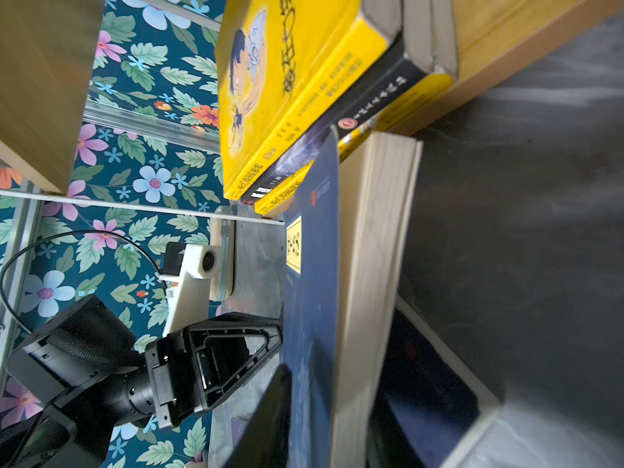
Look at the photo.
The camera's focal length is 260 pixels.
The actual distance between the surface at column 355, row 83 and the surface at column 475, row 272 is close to 4 in.
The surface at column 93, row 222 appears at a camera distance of 24 in.
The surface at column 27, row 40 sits 6 in from the camera.
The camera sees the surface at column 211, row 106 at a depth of 23 in.
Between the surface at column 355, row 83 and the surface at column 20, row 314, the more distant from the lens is the surface at column 20, row 314.
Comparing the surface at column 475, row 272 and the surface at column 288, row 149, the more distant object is the surface at column 288, row 149.
